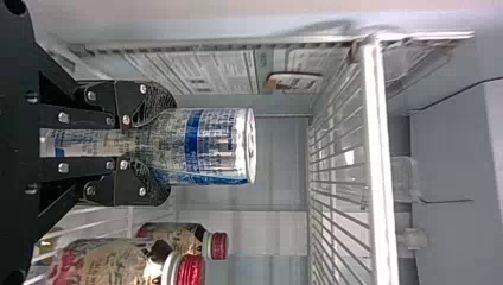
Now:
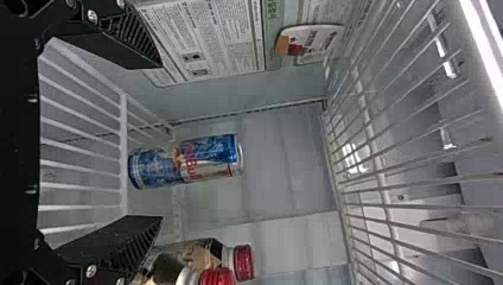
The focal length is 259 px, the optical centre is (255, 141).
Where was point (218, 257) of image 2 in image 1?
[200, 239]
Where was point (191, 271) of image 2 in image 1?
[177, 252]
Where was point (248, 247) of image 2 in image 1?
[224, 235]
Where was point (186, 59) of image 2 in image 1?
[193, 82]
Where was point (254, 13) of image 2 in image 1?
[249, 63]
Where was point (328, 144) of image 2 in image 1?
[308, 154]
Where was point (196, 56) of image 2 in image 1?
[201, 81]
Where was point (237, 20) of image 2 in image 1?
[235, 65]
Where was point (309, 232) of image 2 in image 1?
[280, 225]
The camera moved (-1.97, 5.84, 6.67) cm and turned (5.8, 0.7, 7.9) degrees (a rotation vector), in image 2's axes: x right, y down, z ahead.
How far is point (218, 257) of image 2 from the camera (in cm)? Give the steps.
In image 1: (200, 239)
Lens distortion: small
Corrected for the turn = (200, 239) rotated by (-5.8, -0.7, -7.9) degrees = (211, 278)
Shift in y = 278 - 257 = 21 px
Pixels from centre = 278 - 141 = 137 px
Depth = (focal length · move down - pixels from centre · move ahead) / shift = (259 · 5.84 - 137 · 6.67) / 21 = (1512.56 - 913.79) / 21 = 598.77 / 21 = 28.5 cm
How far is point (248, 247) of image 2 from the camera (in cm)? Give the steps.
In image 1: (224, 235)
Lens distortion: small
Corrected for the turn = (224, 235) rotated by (-5.8, -0.7, -7.9) degrees = (235, 270)
Shift in y = 270 - 247 = 23 px
Pixels from centre = 270 - 141 = 129 px
Depth = (focal length · move down - pixels from centre · move ahead) / shift = (259 · 5.84 - 129 · 6.67) / 23 = (1512.56 - 860.43) / 23 = 652.13 / 23 = 28.4 cm
